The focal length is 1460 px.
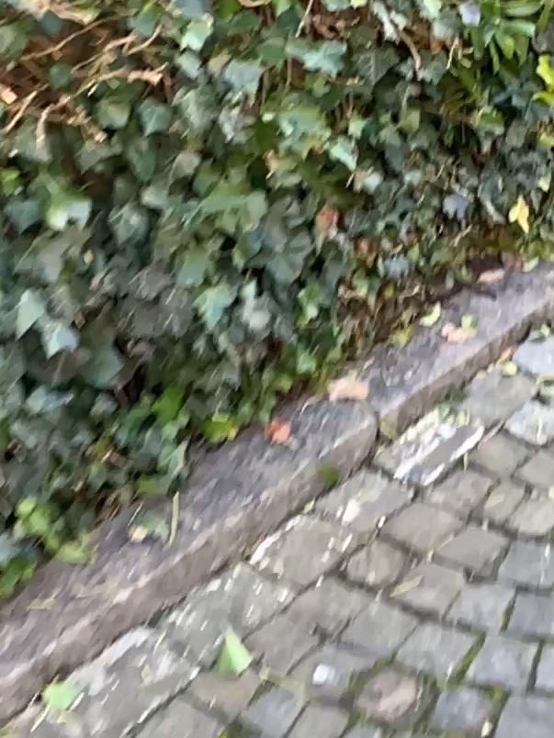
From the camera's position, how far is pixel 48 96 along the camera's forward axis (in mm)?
2145

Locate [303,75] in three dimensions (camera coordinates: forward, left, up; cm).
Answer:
(240, -4, 49)

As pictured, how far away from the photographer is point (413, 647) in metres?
2.24

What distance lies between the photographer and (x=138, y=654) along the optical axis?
7.43 feet

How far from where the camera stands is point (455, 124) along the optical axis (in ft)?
9.06

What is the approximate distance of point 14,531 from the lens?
2.25 metres

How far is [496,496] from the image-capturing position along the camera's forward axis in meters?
2.51

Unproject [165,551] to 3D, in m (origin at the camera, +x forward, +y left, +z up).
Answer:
(2.40, 0.18, -0.29)

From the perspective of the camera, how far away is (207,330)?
8.01 feet

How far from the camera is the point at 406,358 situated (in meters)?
2.78

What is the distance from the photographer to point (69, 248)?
7.11ft
